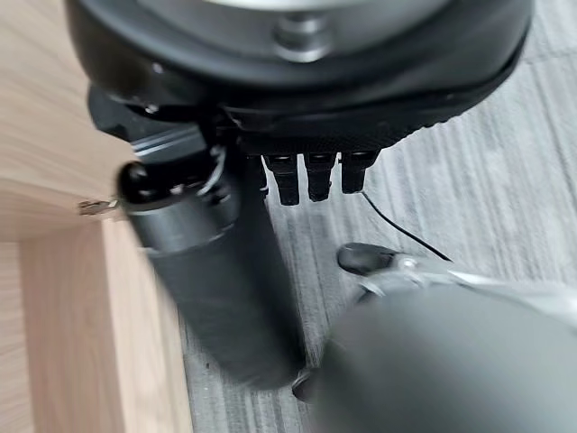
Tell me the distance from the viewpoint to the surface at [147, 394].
approximately 18.8 inches
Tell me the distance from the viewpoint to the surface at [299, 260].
approximately 23.2 inches
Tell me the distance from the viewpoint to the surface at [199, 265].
approximately 2.7 inches
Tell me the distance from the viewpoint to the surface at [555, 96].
approximately 21.3 inches
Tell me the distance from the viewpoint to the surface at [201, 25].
approximately 1.6 inches
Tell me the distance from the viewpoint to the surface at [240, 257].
approximately 2.8 inches
